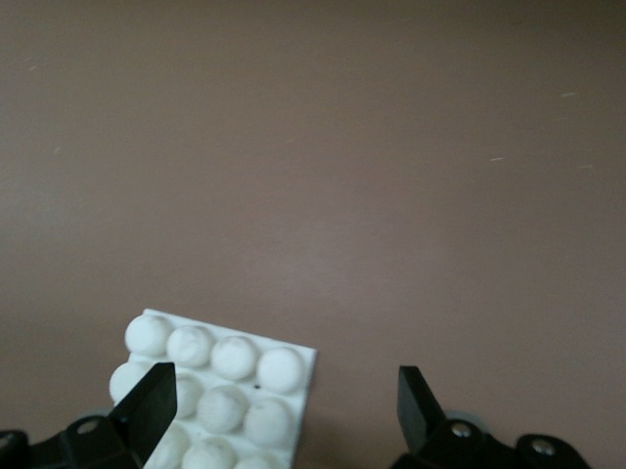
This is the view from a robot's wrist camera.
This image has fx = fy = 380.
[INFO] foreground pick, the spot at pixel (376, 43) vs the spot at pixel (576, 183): spot at pixel (576, 183)
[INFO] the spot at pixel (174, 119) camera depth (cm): 33
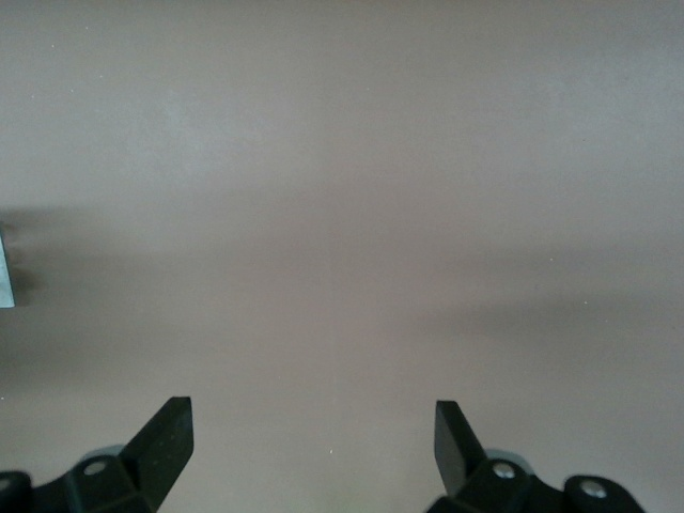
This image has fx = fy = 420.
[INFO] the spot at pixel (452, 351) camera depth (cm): 59
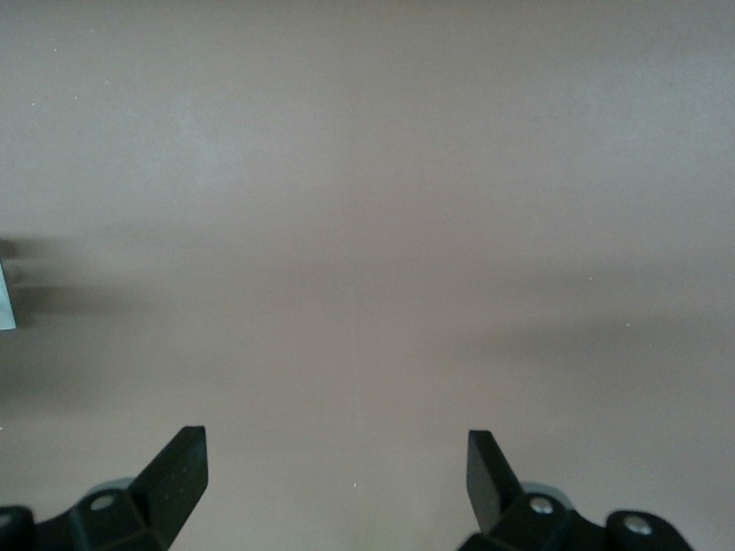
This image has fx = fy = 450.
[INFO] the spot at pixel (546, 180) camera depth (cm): 54
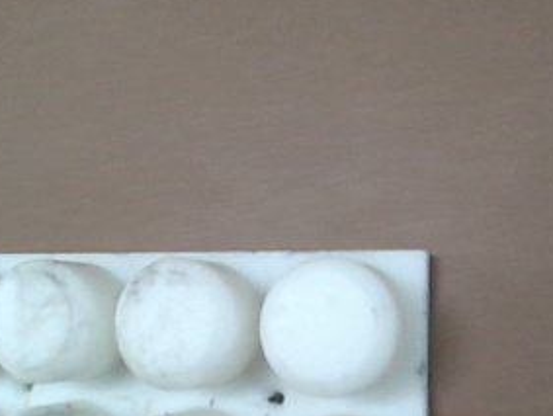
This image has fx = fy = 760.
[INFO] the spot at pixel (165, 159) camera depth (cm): 18
